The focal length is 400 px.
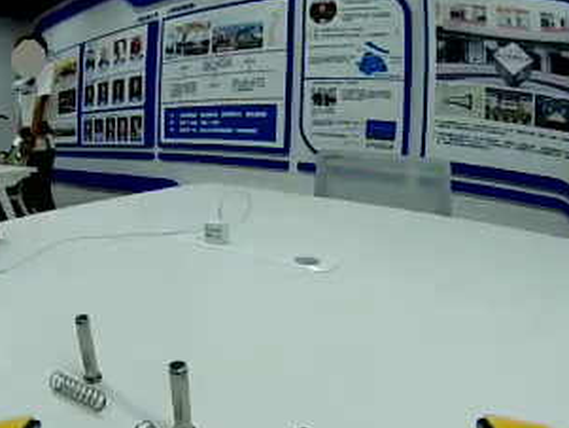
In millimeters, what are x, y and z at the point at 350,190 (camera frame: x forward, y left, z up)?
(1223, -205, 74)

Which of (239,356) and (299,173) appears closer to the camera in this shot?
(239,356)

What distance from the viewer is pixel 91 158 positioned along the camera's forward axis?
356.2 cm

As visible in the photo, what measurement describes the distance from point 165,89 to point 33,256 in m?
2.660

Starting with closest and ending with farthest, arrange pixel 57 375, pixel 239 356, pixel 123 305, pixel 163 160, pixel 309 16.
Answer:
pixel 57 375, pixel 239 356, pixel 123 305, pixel 309 16, pixel 163 160

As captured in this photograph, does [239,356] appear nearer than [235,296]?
Yes

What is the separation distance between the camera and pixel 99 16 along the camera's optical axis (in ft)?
10.523

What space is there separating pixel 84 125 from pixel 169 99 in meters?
1.238

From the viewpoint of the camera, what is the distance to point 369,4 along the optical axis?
2103mm

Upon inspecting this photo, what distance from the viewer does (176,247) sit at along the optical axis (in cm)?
64.9

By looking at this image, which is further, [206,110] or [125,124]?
[125,124]

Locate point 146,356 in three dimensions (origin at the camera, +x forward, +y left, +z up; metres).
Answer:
(0.323, 0.122, -0.127)

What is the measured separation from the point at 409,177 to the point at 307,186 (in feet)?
4.453

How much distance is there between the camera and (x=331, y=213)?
986 millimetres

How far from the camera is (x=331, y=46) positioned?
7.427ft

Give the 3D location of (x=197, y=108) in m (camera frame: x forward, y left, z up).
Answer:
(2.818, 0.632, 0.780)

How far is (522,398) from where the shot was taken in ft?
0.891

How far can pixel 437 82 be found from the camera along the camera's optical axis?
6.604ft

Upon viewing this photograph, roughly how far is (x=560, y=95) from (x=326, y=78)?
1.385 m

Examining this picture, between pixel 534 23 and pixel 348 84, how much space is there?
1.175m

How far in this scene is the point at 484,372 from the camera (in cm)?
31.6

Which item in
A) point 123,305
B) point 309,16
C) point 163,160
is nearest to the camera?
point 123,305

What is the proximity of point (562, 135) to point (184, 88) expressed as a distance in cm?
254.9
